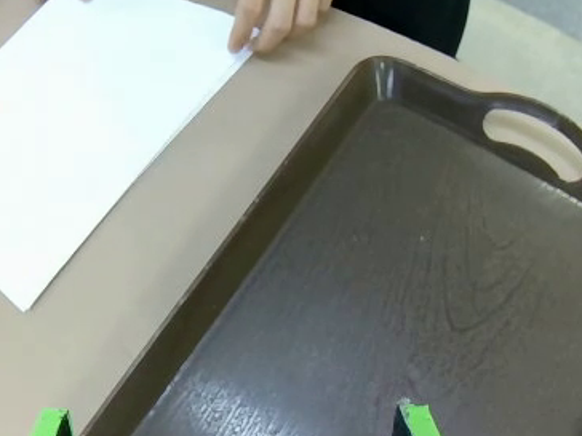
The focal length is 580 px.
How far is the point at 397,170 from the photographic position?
409 millimetres

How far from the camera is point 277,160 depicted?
0.424 meters

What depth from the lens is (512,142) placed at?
408mm

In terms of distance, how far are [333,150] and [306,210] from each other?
0.050m

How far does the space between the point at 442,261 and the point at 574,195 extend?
0.388ft

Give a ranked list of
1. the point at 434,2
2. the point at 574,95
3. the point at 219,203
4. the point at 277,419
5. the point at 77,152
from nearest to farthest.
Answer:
1. the point at 277,419
2. the point at 219,203
3. the point at 77,152
4. the point at 434,2
5. the point at 574,95

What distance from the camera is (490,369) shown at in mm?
344

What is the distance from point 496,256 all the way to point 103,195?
29.0 centimetres

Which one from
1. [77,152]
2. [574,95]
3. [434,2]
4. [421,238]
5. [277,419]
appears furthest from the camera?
[574,95]

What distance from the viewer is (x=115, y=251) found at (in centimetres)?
40.3

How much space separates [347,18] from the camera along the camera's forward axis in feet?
1.577

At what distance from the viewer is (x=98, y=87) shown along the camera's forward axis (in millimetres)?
470

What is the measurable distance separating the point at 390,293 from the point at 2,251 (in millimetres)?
294

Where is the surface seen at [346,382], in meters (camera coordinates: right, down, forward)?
(0.035, 0.102, 0.348)

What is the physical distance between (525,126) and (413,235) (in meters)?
0.125

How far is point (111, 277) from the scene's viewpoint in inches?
15.54

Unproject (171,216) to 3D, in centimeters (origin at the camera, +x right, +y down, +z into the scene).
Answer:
(-8.6, -0.1, 41.1)

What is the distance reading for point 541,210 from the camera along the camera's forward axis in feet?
1.272

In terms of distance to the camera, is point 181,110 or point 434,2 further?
point 434,2

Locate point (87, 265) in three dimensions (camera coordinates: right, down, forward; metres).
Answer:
(-0.148, 0.034, 0.400)

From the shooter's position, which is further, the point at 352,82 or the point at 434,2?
the point at 434,2

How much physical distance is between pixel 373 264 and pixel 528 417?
5.68 inches

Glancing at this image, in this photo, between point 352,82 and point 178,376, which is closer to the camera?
point 178,376
